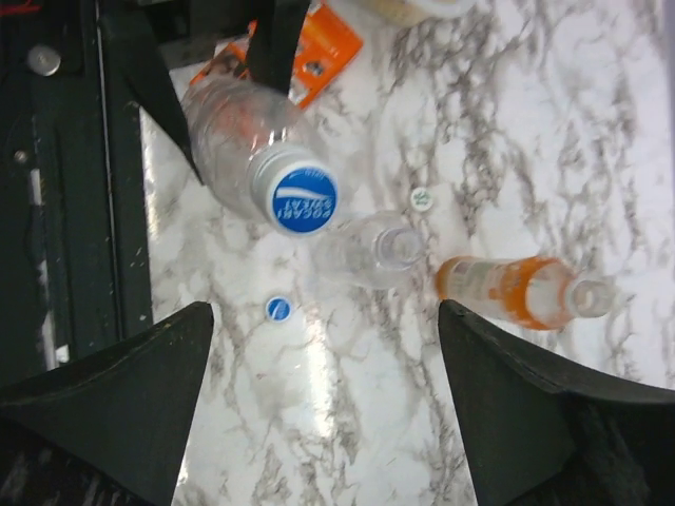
Relative to the camera, the orange packet located at (316,53) sits at a depth of 45.6 cm.
When the whitish cap located at (422,197) and the orange bottle located at (517,293) are compared by distance to the camera, the closer is the orange bottle.
The image puts the loose blue cap located at (278,308) at a depth of 45.6 cm.
